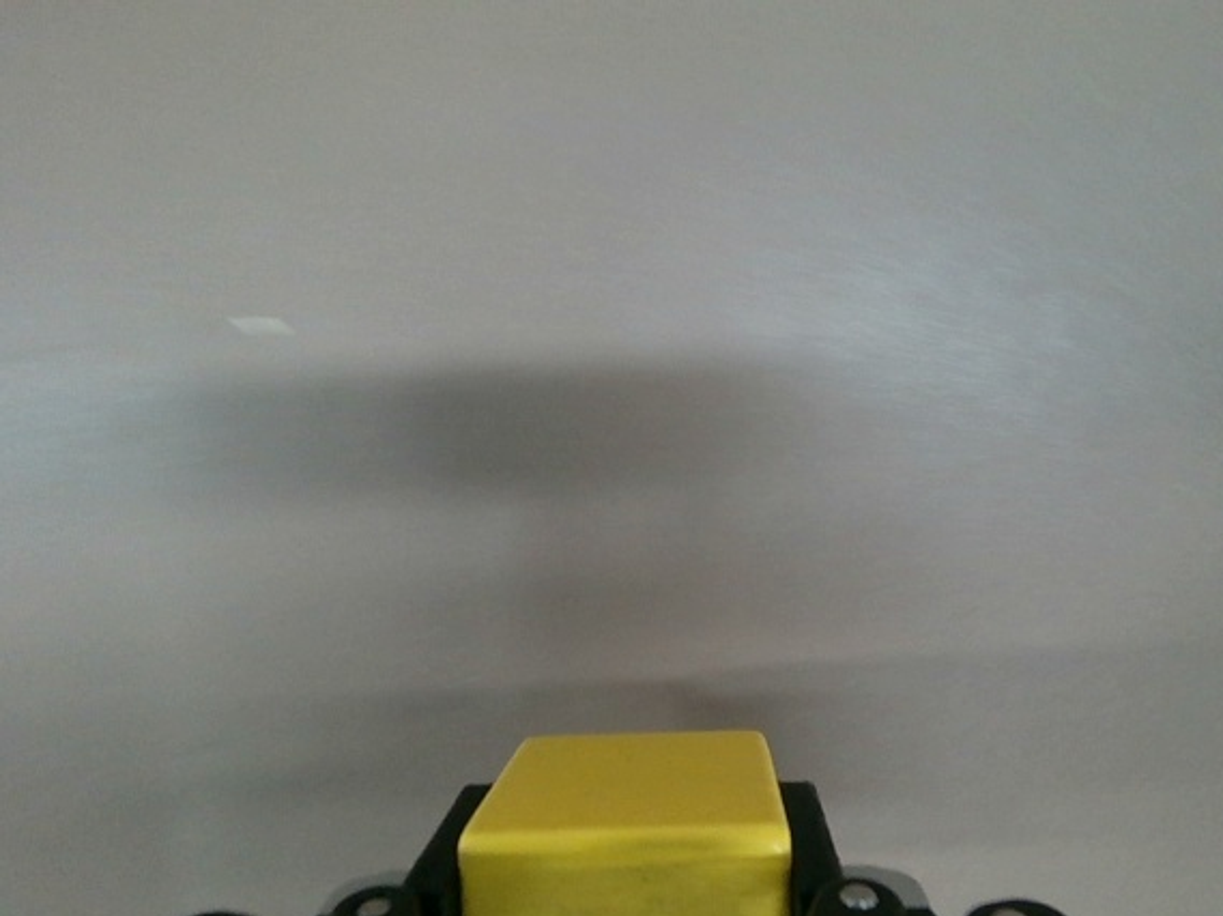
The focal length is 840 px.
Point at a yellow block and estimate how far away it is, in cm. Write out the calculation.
Pixel: (624, 859)
Endpoints: (463, 881), (787, 881)
Apparent span = 787 - 463 = 324 px
Real span ~ 4.7 cm
Depth = focal length * real span / apparent span = 840 * 4.7 / 324 = 12.2 cm
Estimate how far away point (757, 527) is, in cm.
20.3
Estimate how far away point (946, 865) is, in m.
0.214
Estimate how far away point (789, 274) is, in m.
0.194
